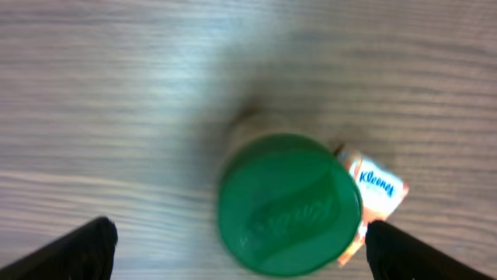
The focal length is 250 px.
Question: Looking at the gripper, is the green lid at pixel (290, 205) off to its left or its right? Answer in JSON.
Answer: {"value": "right"}

